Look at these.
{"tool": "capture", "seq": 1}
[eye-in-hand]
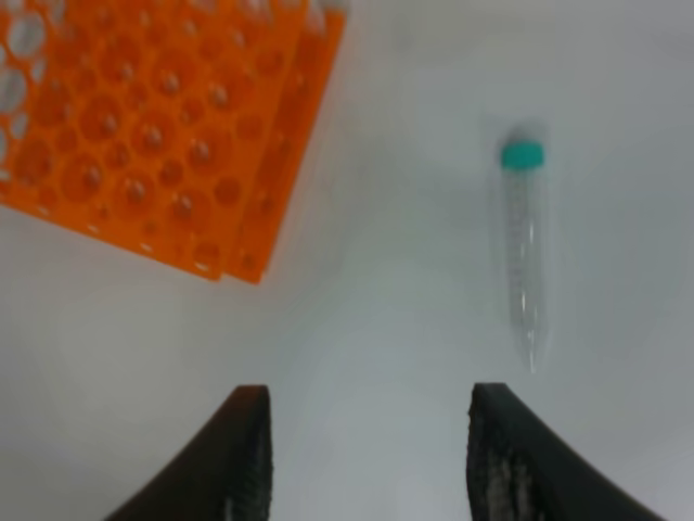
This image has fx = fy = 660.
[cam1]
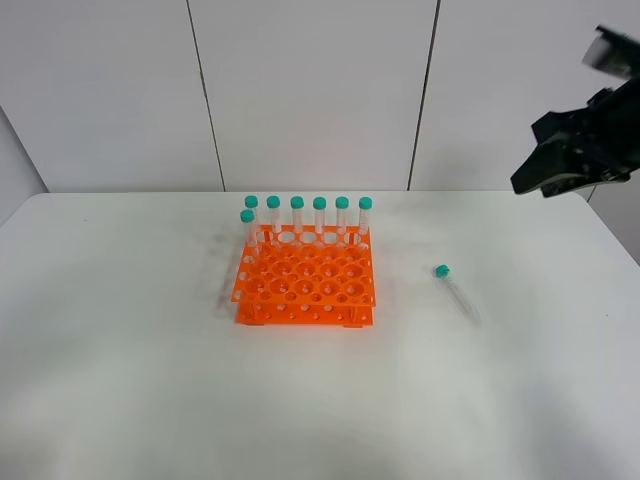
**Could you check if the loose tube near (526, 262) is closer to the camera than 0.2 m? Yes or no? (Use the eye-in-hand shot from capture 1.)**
No.

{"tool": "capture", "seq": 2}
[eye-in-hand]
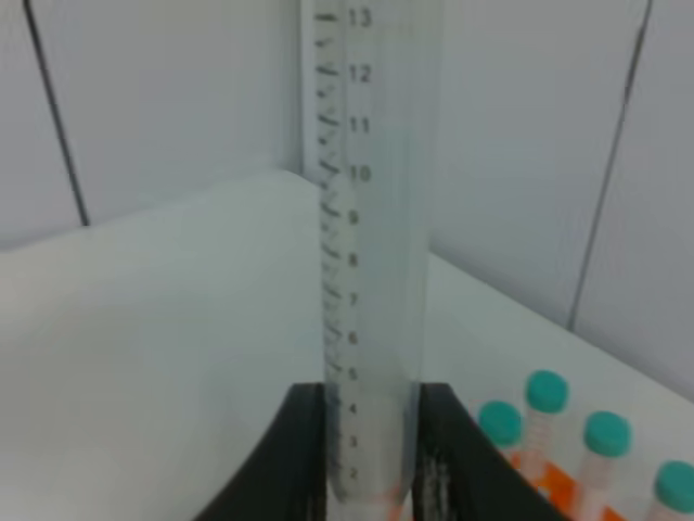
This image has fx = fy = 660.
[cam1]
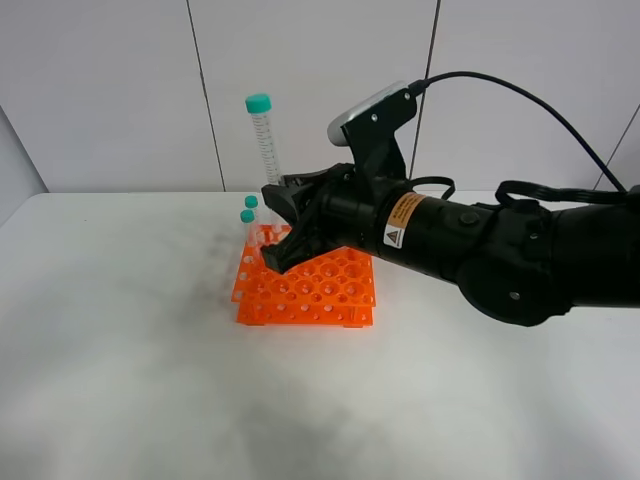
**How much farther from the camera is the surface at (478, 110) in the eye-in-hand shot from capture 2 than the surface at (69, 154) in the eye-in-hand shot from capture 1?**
0.179 m.

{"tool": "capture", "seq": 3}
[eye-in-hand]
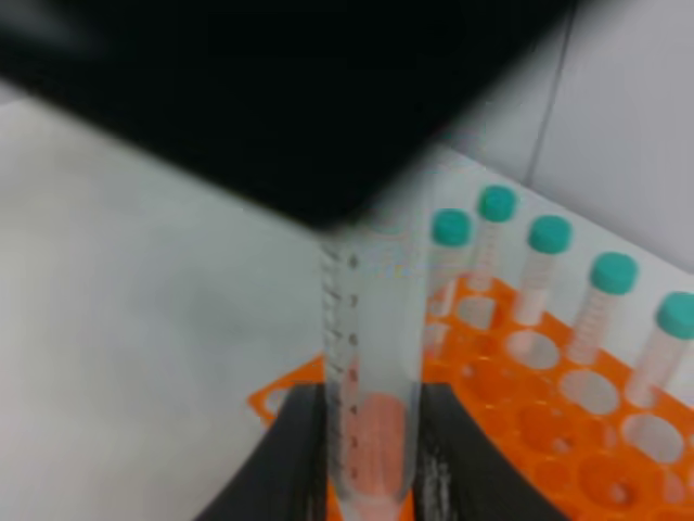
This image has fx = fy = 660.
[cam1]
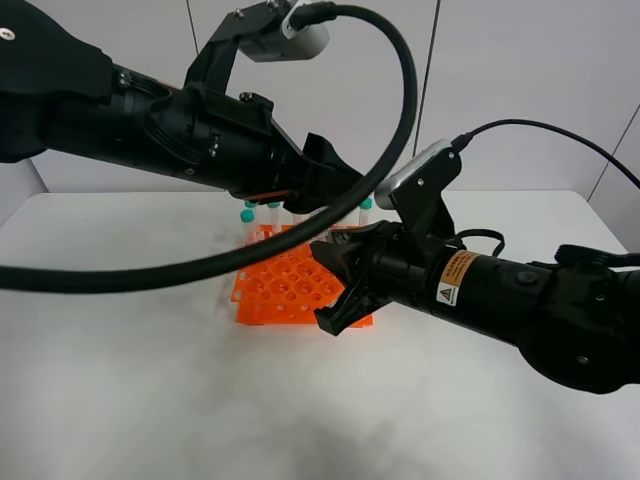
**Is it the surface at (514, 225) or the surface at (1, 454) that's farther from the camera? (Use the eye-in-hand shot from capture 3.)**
The surface at (514, 225).

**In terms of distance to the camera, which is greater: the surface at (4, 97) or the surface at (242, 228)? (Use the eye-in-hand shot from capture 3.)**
The surface at (4, 97).

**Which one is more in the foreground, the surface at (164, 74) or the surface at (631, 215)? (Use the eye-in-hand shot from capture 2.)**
The surface at (631, 215).

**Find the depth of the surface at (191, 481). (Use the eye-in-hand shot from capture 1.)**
0.085 m.

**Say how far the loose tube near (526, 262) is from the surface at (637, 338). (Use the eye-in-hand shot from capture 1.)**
0.065 m.

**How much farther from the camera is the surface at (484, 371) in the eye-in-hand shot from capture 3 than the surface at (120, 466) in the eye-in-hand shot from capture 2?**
0.275 m.

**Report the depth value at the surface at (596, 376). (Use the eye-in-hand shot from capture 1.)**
0.335 m.

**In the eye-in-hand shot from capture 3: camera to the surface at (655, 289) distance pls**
0.482 m.

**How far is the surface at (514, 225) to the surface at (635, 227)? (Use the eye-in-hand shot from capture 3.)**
0.094 m.

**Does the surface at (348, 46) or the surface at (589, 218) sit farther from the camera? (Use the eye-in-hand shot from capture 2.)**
The surface at (589, 218).

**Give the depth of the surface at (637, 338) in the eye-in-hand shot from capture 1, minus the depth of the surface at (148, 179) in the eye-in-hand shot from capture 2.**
-0.365 m.

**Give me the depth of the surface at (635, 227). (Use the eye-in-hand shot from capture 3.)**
0.529 m.

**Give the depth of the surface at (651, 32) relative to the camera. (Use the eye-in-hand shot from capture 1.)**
0.343 m.

